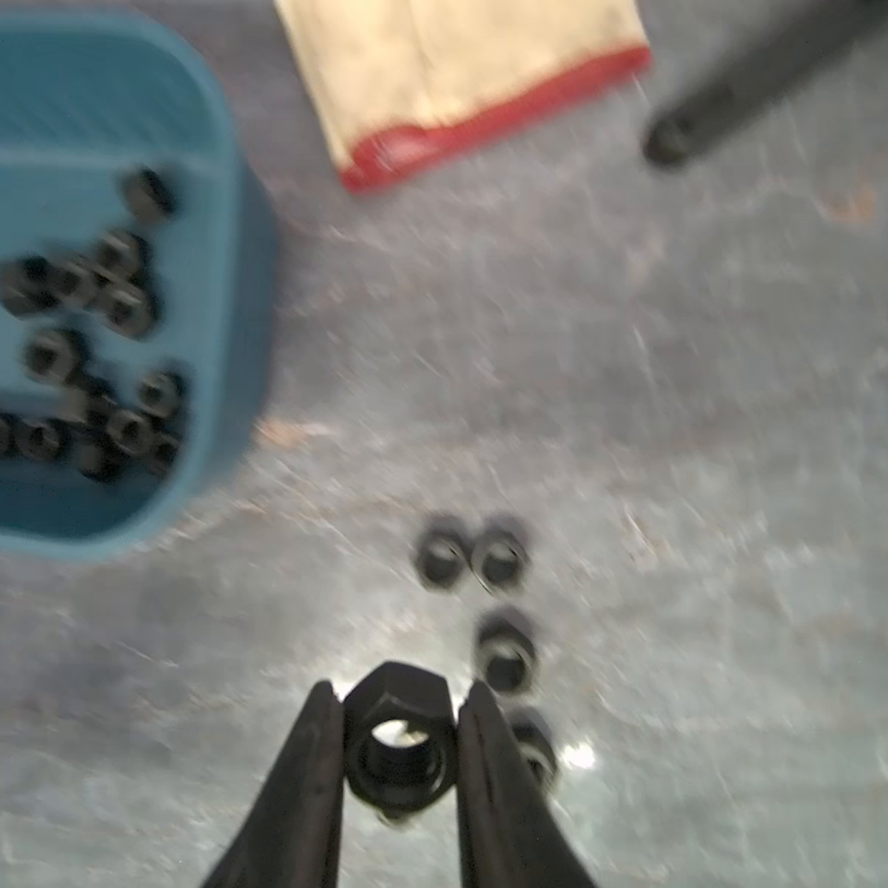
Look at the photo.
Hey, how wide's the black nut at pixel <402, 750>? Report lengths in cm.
1.8 cm

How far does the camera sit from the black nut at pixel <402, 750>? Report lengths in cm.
8.5 cm

